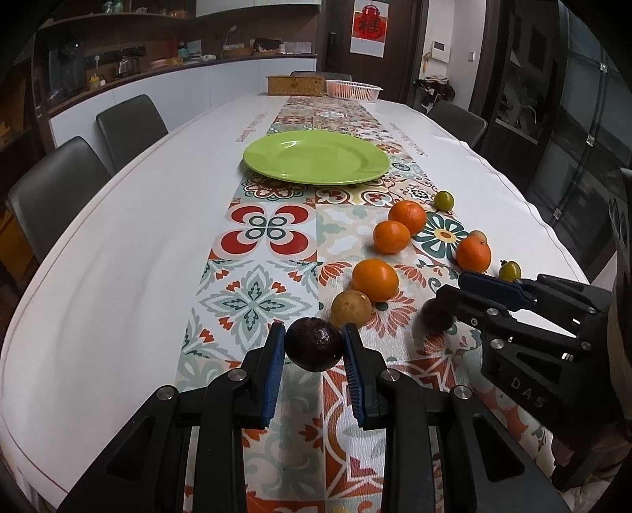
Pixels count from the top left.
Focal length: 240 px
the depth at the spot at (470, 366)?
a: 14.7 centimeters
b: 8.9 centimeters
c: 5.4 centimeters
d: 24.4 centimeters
a
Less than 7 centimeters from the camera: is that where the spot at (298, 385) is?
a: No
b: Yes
a
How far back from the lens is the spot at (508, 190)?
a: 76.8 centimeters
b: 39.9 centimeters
b
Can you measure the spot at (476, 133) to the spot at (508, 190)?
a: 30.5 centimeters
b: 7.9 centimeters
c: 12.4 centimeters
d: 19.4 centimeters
a
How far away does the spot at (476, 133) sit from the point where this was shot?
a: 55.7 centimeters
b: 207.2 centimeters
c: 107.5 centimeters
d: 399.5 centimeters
a
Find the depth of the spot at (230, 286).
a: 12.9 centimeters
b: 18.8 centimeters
b
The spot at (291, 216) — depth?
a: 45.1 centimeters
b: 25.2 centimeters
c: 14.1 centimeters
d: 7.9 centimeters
b
